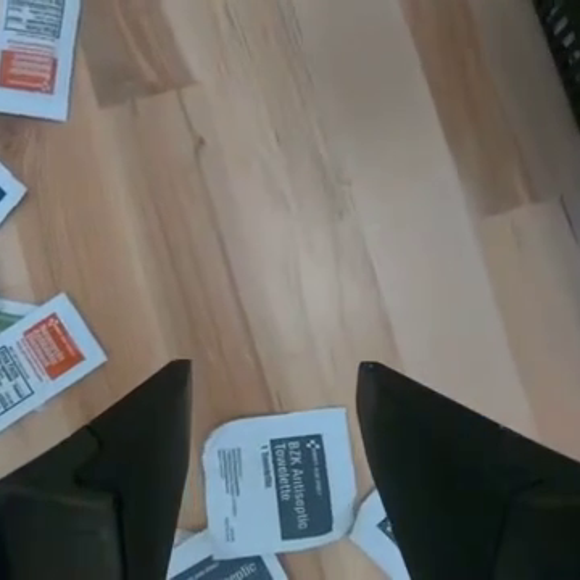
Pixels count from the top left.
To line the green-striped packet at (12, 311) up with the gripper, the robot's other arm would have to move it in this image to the right.
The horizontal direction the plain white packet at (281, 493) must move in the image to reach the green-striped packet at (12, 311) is left.
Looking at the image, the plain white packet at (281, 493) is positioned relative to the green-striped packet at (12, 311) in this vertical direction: down.
